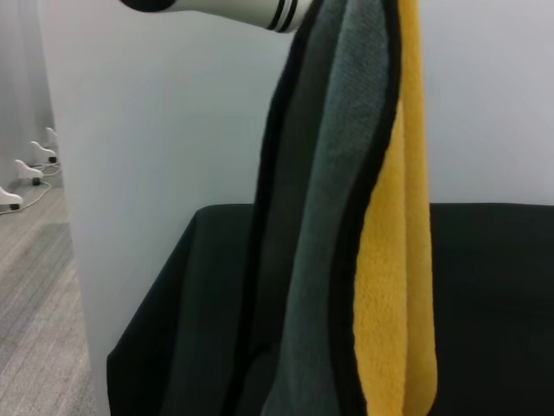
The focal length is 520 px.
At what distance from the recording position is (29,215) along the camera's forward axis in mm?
2467

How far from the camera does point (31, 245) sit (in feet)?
7.199

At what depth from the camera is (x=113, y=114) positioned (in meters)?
0.730

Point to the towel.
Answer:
[346,217]

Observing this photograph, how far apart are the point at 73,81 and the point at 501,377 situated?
24.49 inches

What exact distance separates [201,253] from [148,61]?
0.268 meters

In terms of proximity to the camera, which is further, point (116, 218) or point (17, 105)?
point (17, 105)

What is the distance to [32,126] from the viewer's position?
3.163 meters

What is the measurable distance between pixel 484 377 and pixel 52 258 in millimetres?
1952

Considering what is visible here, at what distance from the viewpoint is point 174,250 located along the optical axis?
2.424ft

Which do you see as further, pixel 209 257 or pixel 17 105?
pixel 17 105

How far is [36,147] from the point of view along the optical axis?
126.92 inches

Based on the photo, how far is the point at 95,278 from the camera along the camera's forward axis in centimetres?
82.0

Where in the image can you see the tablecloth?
(485,287)

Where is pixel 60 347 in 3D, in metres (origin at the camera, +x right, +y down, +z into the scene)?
(-0.674, 0.420, 1.603)

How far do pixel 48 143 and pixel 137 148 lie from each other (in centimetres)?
297.7

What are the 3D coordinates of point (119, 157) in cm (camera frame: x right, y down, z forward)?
(-23.4, -7.4, 75.3)

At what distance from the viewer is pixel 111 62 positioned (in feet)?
2.308

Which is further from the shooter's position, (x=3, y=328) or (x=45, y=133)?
(x=45, y=133)
